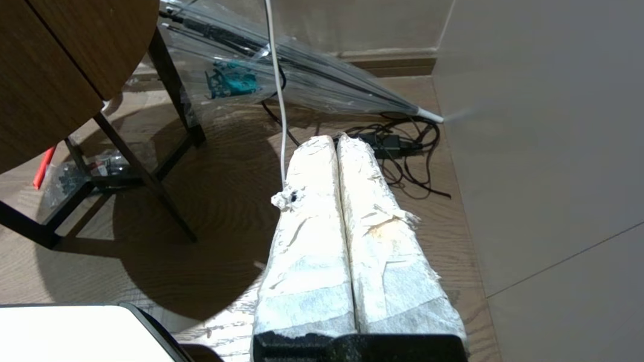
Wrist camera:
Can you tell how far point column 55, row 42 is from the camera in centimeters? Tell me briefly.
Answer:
Roughly 28.2 cm from the viewpoint.
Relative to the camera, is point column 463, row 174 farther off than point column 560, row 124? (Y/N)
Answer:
Y
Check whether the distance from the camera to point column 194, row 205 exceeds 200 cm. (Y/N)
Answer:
N
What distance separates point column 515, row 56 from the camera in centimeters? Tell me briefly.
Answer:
Roughly 47.2 cm from the viewpoint.
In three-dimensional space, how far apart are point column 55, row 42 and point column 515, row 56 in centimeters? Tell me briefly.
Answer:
Around 47.6 cm.
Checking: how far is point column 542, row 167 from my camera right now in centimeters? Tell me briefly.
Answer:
Looks like 43.9 cm.
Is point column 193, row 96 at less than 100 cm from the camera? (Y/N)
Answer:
Y
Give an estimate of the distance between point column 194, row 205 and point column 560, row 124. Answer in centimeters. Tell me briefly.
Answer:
Looks like 66.4 cm.
